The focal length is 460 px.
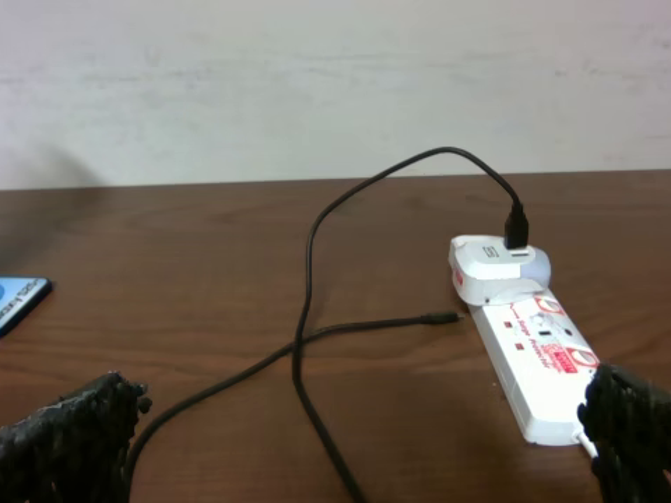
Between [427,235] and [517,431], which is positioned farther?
[427,235]

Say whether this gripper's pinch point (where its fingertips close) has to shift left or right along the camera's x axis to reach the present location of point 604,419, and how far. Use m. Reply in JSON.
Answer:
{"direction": "right", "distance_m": 0.051}

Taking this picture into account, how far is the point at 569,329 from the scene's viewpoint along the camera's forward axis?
312 millimetres

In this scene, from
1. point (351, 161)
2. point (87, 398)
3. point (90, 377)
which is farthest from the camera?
point (351, 161)

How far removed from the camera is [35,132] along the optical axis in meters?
0.576

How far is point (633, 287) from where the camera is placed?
0.379 meters

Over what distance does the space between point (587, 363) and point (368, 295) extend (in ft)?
0.570

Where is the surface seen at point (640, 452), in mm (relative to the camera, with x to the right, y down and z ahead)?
(54, 36, 78)

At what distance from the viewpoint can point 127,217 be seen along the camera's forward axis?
53.8 centimetres

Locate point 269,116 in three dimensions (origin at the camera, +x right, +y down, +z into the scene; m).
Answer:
(-0.082, -0.168, 0.567)

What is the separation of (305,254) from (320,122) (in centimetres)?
20.7

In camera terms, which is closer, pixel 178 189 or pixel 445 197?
pixel 445 197

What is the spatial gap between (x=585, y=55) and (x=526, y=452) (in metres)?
0.482

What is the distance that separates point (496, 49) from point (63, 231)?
542mm

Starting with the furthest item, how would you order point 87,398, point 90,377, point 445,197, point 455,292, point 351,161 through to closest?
point 351,161, point 445,197, point 455,292, point 90,377, point 87,398

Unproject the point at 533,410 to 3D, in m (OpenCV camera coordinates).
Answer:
(0.114, 0.091, 0.257)

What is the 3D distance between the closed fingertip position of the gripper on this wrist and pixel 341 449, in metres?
0.189

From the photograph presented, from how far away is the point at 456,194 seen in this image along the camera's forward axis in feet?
1.810

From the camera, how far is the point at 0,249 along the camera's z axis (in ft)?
1.597

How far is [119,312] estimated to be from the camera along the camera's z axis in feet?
1.270

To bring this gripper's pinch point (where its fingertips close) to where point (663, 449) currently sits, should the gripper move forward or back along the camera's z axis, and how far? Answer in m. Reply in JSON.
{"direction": "back", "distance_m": 0.023}

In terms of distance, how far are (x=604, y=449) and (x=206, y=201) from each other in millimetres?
534

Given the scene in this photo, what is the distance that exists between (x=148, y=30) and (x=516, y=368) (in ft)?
1.687

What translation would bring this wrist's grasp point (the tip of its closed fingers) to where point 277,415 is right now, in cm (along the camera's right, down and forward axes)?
(-3.9, 7.0, 19.5)

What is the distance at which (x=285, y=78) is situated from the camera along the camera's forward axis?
1.782 ft

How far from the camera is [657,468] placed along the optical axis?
7.7cm

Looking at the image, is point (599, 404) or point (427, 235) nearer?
point (599, 404)
